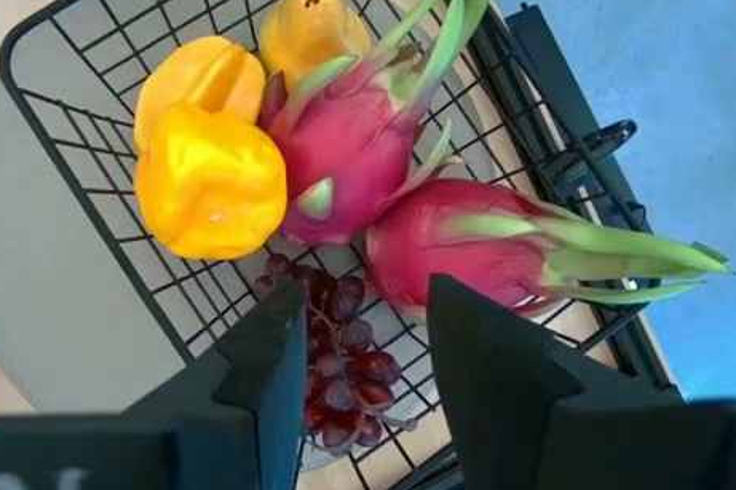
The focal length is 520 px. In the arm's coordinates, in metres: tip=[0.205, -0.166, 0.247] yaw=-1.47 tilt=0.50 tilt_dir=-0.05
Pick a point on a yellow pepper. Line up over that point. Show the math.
Yellow pepper: pixel (208, 182)
Where the gripper would land: (291, 294)
Offset right in the picture ≈ -0.046 m
Offset up in the picture ≈ 0.053 m
Picture right, in the arm's axes = (cos(yaw), sin(yaw)) = (cos(-1.47), sin(-1.47)) = (0.101, -0.995)
Picture up, in the arm's axes = (-sin(yaw), cos(yaw)) = (0.995, 0.101)
Move = offset right × picture right + offset up × picture up = -0.046 × (0.101, -0.995) + 0.053 × (0.995, 0.101) = (0.048, 0.051) m
Target = tip + move = (0.205, -0.166) + (0.048, 0.051) = (0.253, -0.115) m
Length of the move = √(0.048² + 0.051²) = 0.070 m
Lined up to begin with (within 0.02 m)? 0.070 ≥ 0.02, so no
